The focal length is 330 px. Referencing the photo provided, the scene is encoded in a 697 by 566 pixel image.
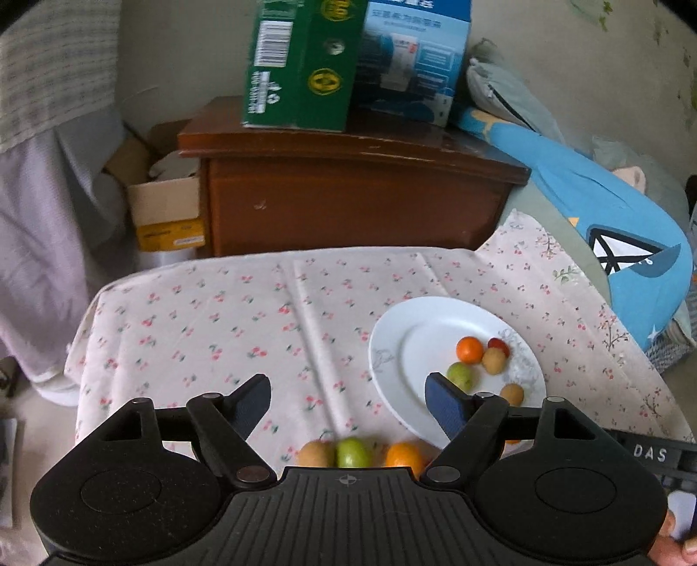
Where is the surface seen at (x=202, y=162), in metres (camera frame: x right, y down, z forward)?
(-0.169, -0.160, 0.322)

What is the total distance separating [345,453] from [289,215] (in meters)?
0.289

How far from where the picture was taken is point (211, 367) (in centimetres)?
27.9

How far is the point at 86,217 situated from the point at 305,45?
0.388m

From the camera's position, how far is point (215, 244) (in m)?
0.395

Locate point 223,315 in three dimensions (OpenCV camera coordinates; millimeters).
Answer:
(-134, 16, 328)

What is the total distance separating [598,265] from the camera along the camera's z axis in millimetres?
330

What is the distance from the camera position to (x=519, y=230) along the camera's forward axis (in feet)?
1.493

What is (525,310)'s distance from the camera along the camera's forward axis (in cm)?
42.5

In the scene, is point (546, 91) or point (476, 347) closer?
point (476, 347)

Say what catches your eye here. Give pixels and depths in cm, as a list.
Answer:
- cherry-print tablecloth (209, 322): 31.8 cm

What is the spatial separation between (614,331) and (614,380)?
65mm

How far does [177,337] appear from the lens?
294mm

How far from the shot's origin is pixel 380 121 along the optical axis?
0.442 metres

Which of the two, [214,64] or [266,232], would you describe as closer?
[266,232]

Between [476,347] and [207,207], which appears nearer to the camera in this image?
[476,347]

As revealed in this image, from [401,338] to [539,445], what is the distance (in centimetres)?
27.2

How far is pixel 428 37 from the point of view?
16.94 inches
